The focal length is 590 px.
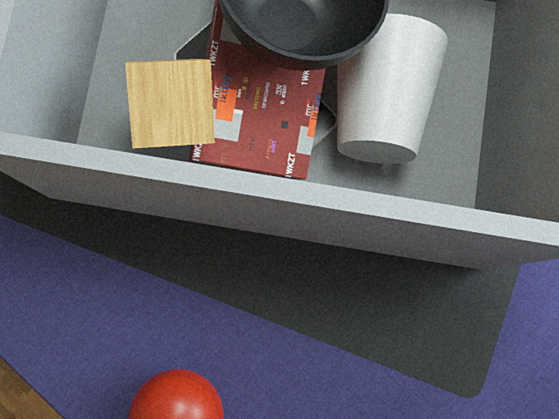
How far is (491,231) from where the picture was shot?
13.61 inches

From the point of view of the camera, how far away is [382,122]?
1.465 ft

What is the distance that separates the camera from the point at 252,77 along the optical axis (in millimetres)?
457

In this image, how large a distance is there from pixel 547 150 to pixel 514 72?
0.348 feet

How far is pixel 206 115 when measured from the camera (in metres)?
0.393

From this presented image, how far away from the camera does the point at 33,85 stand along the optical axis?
15.72 inches

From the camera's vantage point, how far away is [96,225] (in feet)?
1.644

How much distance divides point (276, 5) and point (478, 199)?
0.774ft

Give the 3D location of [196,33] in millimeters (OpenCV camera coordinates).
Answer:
(-75, -158, 524)

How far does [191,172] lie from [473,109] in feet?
0.998

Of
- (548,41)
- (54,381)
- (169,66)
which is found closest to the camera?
(169,66)

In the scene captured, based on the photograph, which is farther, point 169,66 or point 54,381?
point 54,381

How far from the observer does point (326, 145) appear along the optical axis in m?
0.522

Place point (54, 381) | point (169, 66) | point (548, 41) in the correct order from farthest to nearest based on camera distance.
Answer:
point (54, 381) > point (548, 41) > point (169, 66)

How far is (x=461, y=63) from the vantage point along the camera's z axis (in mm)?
541

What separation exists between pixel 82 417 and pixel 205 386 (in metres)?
0.119

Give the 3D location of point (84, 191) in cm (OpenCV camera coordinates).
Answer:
(-14.7, -1.3, 43.2)

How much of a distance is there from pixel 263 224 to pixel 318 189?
0.378 feet

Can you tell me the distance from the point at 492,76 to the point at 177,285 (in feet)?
1.089

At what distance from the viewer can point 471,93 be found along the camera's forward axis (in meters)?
0.537

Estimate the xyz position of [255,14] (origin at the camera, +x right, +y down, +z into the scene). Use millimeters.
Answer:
(-18, -148, 443)
